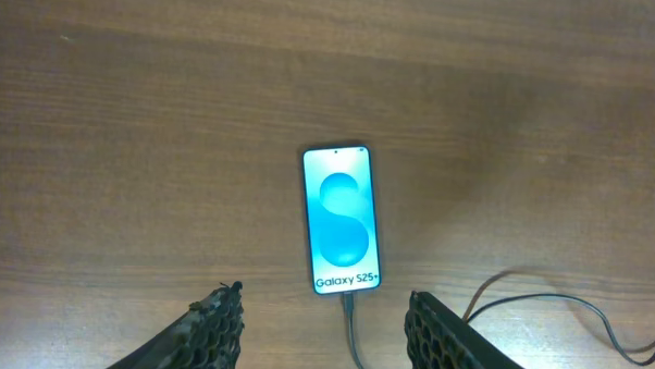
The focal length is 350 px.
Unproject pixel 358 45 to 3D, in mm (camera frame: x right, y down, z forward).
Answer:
(36, -160, 403)

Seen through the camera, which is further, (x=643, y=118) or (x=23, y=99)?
(x=643, y=118)

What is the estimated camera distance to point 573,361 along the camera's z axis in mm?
431

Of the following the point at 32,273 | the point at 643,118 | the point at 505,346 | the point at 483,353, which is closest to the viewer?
the point at 483,353

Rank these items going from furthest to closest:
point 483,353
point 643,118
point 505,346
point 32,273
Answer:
point 643,118 > point 505,346 > point 32,273 > point 483,353

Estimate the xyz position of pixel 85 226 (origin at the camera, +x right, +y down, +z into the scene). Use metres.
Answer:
(-0.248, 0.043, 0.361)

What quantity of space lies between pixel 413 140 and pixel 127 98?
315mm

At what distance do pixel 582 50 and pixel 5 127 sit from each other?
2.178ft

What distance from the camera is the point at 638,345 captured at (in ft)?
1.452

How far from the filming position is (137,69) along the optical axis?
371mm

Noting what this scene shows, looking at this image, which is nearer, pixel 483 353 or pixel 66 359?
pixel 483 353

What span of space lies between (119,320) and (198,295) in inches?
3.24

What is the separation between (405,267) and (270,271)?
0.500 feet

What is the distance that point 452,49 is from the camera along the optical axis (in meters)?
0.418

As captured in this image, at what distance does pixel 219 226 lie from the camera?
378 millimetres

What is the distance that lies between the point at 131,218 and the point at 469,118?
0.394m

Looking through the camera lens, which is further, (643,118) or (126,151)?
(643,118)

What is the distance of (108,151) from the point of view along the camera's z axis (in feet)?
1.200

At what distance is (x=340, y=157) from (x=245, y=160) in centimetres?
10.3

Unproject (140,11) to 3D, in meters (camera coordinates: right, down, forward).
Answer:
(-0.198, -0.184, 0.373)

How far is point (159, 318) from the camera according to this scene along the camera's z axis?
368 mm

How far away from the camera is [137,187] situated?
1.209 ft

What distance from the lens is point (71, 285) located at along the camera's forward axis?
35.8 cm
